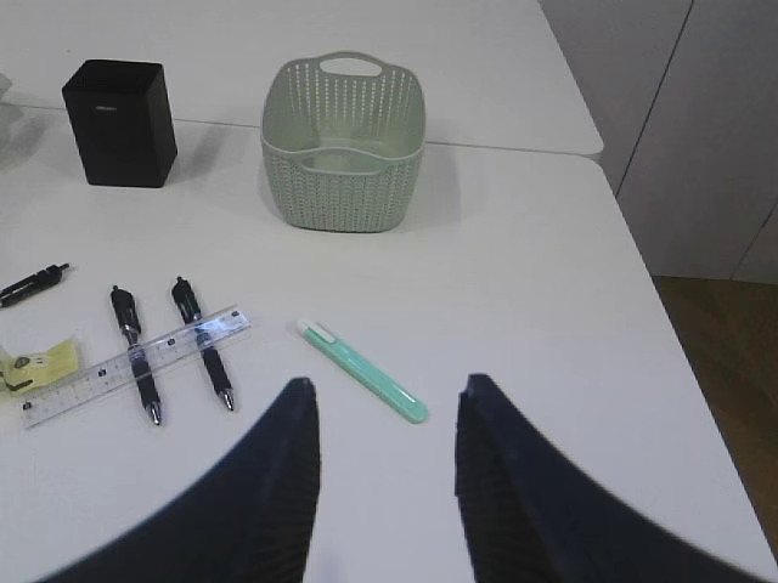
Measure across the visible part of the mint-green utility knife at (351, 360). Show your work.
Actual size ~ 12.7 cm
Edge pixels: (300, 320), (425, 419)
Size in the image = sqrt((425 - 300)**2 + (419 - 320)**2) = 159 px
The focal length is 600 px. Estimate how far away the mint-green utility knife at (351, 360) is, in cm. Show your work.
Depth = focal length * actual size / size in the image = 600 * 12.7 / 159 = 47.9 cm
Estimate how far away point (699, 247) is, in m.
1.623
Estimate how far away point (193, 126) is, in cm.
71.4
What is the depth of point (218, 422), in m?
0.415
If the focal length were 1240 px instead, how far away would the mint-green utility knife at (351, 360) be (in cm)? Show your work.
Depth = focal length * actual size / size in the image = 1240 * 12.7 / 159 = 99.0 cm
